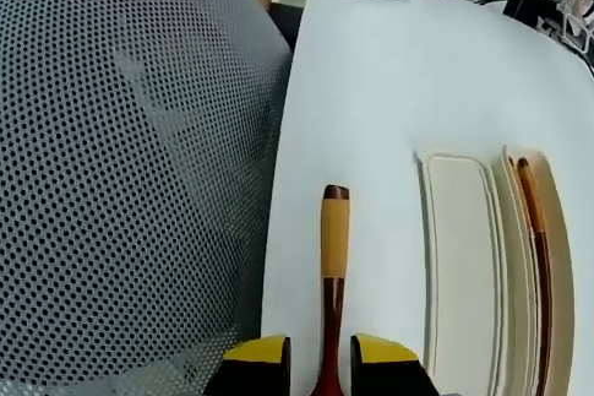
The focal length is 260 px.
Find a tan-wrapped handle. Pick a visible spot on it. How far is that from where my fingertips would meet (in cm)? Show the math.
Where the fingertips would meet: pixel (335, 328), depth ≈ 12.8 cm
Tan-wrapped handle: pixel (334, 211), depth ≈ 15.0 cm
Forward = object depth − fingertip depth = 15.0 − 12.8 = 2.2 cm
Right of the fingertips ≈ 0.1 cm
Down from the fingertips ≈ -6.2 cm
Distance = √(forward² + right² + down²) = √(2.2² + 0.1² + (-6.2)²) = 6.6 cm
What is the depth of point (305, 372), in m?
0.129
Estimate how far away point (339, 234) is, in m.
0.147
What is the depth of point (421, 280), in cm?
14.2
